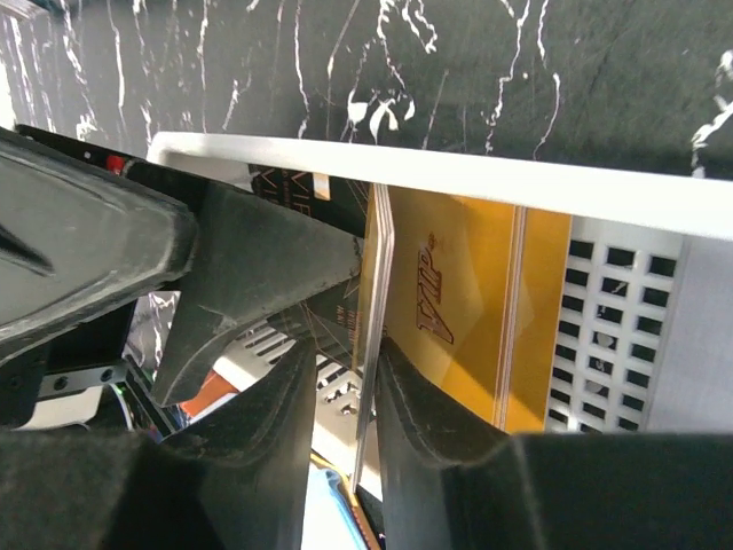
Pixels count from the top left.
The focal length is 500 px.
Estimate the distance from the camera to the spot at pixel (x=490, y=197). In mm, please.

roughly 98mm

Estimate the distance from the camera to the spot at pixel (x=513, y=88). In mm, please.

roughly 131mm

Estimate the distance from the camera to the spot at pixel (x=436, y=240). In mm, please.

roughly 147mm

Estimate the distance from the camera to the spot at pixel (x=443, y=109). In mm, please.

roughly 148mm

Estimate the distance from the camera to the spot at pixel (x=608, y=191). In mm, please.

roughly 85mm

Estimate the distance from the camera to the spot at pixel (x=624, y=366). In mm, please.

roughly 124mm

